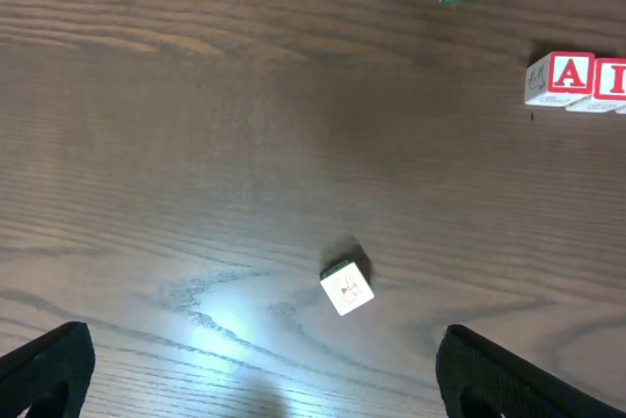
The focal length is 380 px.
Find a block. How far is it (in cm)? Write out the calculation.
Position in the image: (558, 81)
Edge pixels: (558, 106), (560, 53)
Apparent size = sqrt((560 - 558)^2 + (106 - 53)^2) = 53 px
Physical size ≈ 3.9 cm
Distance = focal length * physical size / apparent size = 380 * 3.9 / 53 = 28.0 cm
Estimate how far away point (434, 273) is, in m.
0.30
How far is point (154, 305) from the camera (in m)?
0.33
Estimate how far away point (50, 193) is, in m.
0.34
